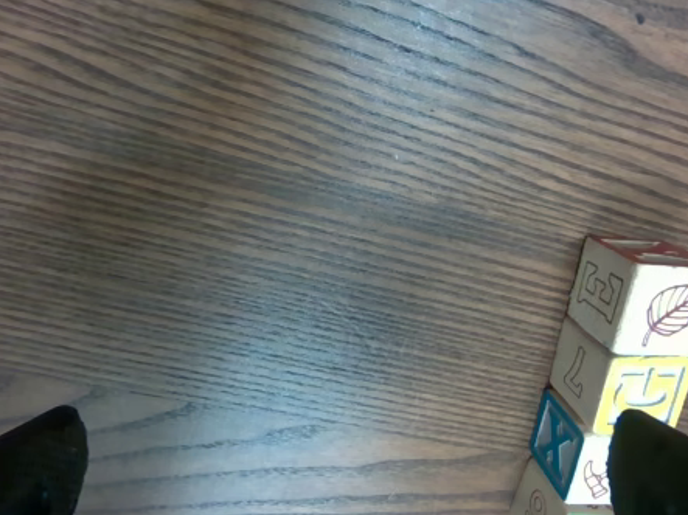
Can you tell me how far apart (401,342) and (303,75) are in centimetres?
9.7

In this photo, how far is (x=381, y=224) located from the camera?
16.8 centimetres

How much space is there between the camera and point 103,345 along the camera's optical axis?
0.565 ft

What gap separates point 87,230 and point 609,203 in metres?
0.174

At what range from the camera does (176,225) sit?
161 mm

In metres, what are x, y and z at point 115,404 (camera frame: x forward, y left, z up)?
(0.180, 0.082, -0.053)

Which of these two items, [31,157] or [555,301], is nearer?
[31,157]

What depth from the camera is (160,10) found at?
141 millimetres

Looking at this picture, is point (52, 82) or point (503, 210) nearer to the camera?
point (52, 82)

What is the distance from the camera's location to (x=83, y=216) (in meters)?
0.157

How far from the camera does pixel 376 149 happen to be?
160 millimetres

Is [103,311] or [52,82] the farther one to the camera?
[103,311]

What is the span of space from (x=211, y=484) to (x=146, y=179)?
0.121 metres

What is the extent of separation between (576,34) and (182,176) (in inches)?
5.09

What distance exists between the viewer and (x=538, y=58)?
0.511 ft

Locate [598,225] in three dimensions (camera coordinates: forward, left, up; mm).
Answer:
(176, -89, 11)

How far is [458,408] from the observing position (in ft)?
0.641

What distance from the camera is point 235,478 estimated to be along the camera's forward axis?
196 millimetres

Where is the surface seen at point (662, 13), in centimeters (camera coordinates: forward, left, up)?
(15.5, -9.8, 7.6)

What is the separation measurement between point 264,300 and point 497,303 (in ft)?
0.272

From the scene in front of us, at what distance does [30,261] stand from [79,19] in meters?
0.076
